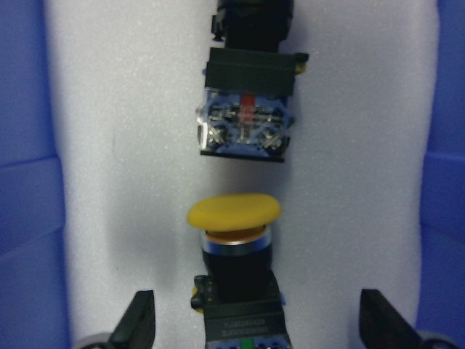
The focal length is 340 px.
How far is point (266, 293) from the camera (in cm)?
13.9
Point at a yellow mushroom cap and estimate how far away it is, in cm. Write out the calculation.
Location: (228, 212)
Edges: (187, 216), (280, 207)
Apparent size = sqrt((280 - 187)^2 + (216 - 207)^2) = 93 px
True size ≈ 3.9 cm
Depth = focal length * true size / apparent size = 340 * 3.9 / 93 = 14.3 cm
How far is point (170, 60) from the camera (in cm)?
15.1
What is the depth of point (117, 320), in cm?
16.7
